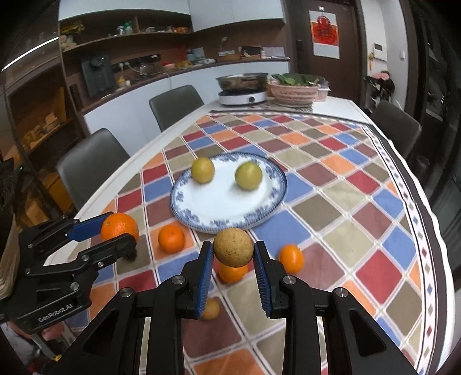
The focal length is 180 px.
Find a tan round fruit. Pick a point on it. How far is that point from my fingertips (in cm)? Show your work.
Where the fingertips would meet: at (234, 247), depth ≈ 12.9 cm
Tan round fruit: at (232, 245), depth ≈ 11.0 cm
Forward = object depth - fingertip depth = 11.0 - 12.9 = -1.9 cm
Right of the fingertips ≈ -0.1 cm
Down from the fingertips ≈ -0.7 cm
Distance = sqrt(forward^2 + right^2 + down^2) = sqrt((-1.9)^2 + (-0.1)^2 + (-0.7)^2) = 2.0 cm
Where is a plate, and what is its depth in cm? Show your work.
Position in the image: (215, 206)
Edges: (170, 200), (286, 184)
Apparent size = sqrt((286 - 170)^2 + (200 - 184)^2) = 117 px
Real size ≈ 21.3 cm
Depth = focal length * real size / apparent size = 180 * 21.3 / 117 = 32.8 cm
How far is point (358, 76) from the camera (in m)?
1.405
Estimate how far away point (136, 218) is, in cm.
31.1
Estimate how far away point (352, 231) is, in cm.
22.7
